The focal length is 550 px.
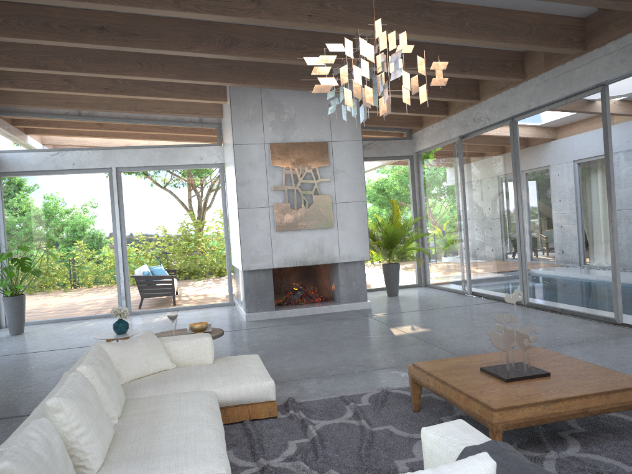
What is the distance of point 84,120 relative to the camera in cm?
986

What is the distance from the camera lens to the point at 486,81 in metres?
8.36

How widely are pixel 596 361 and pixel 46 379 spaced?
5.24 m

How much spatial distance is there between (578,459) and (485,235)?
6.37 metres

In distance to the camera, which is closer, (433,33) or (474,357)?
(474,357)

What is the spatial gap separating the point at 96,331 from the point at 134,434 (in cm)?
604

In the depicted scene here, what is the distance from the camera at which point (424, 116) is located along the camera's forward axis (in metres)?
9.66

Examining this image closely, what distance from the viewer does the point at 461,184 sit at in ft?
31.2

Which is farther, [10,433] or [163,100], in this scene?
[163,100]

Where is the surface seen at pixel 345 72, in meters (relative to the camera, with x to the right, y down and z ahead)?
(0.16, -0.89, 2.98)

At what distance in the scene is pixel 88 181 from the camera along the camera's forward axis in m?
9.88

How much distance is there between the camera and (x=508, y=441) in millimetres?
3234

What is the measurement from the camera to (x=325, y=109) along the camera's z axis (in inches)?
340

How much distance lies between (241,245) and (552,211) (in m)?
4.41

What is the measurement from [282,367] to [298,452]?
6.99 ft

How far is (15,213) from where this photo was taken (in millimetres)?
9607

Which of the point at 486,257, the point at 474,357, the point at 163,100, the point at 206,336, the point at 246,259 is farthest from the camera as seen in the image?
the point at 163,100

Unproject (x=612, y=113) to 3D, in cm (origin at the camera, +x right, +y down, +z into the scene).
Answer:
(579, -241, 1078)

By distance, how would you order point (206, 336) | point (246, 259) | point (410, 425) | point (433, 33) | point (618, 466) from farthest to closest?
point (246, 259) → point (433, 33) → point (206, 336) → point (410, 425) → point (618, 466)

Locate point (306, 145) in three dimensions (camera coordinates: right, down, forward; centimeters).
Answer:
(-14, -141, 853)

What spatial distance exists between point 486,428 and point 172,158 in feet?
26.5

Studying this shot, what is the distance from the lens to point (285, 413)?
3.99 meters

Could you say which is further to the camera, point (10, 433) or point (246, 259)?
point (246, 259)
